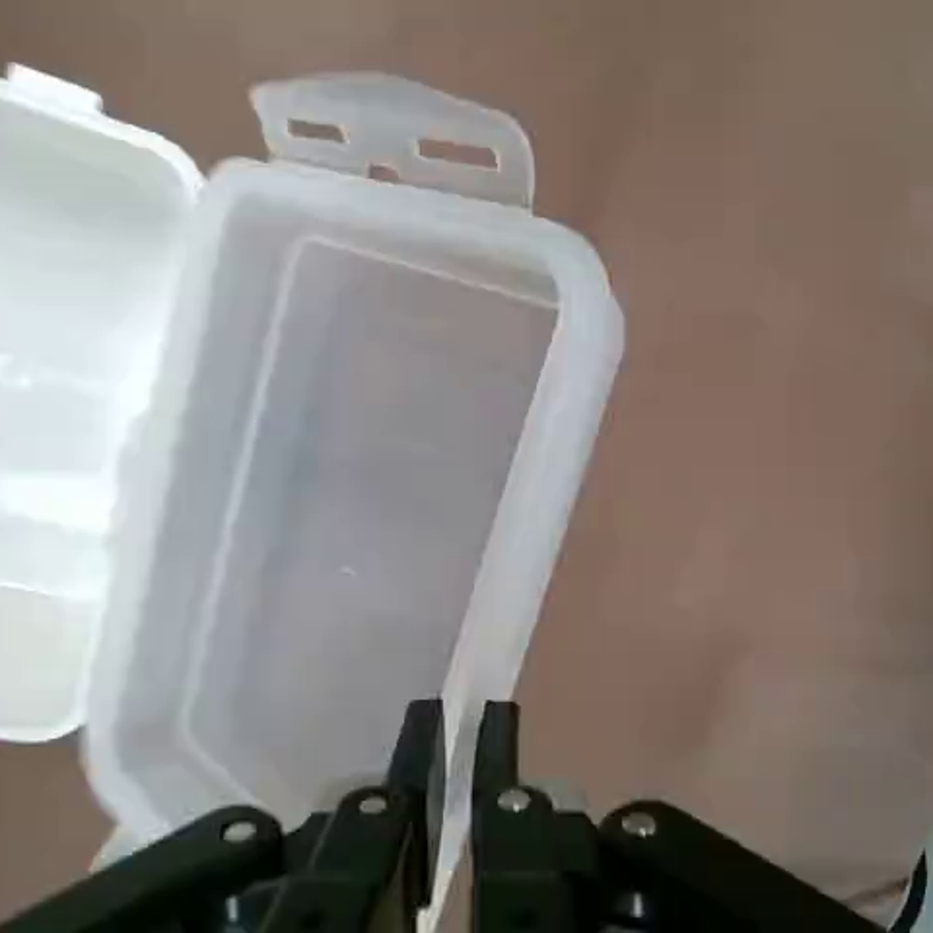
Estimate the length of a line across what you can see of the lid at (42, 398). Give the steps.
Real size ≈ 24.0 cm
Opposite edges: (42, 76), (42, 739)
Apparent size = 739 - 76 = 663 px
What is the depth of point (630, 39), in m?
0.36
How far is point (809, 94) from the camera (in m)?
0.38
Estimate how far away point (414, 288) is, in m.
0.23
